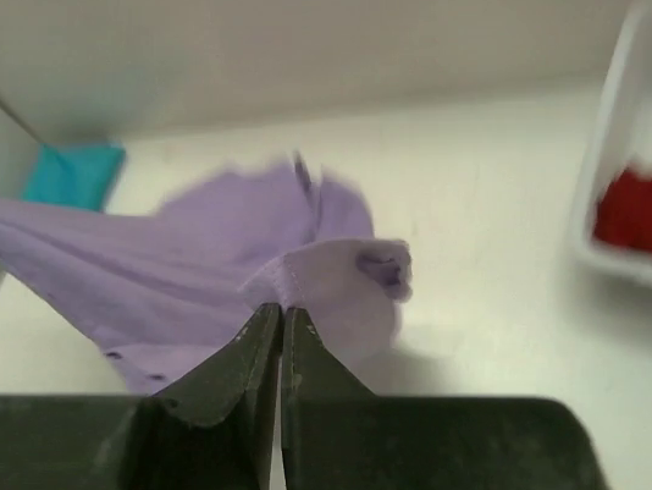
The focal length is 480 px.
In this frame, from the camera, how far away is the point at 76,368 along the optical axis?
0.665 metres

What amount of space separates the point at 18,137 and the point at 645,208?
3.254 ft

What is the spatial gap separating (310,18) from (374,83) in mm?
129

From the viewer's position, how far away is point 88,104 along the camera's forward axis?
0.821 m

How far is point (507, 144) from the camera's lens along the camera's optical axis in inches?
25.12

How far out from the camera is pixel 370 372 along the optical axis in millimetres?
537

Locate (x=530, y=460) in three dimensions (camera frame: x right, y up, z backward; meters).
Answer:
(0.014, -0.014, -0.032)

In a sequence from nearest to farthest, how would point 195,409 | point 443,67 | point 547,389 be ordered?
1. point 195,409
2. point 547,389
3. point 443,67

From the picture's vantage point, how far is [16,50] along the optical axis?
2.432 ft

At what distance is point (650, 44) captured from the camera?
0.566m

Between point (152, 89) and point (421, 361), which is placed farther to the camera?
point (152, 89)

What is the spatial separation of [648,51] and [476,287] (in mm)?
332

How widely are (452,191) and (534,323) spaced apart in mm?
200

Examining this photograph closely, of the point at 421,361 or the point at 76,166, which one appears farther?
the point at 76,166

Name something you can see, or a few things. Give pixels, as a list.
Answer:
- lavender t-shirt (205, 274)

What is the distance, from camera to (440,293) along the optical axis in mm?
561

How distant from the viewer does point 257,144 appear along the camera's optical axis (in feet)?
2.573

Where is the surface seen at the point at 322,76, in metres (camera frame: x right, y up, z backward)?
(-0.005, 0.244, -0.706)
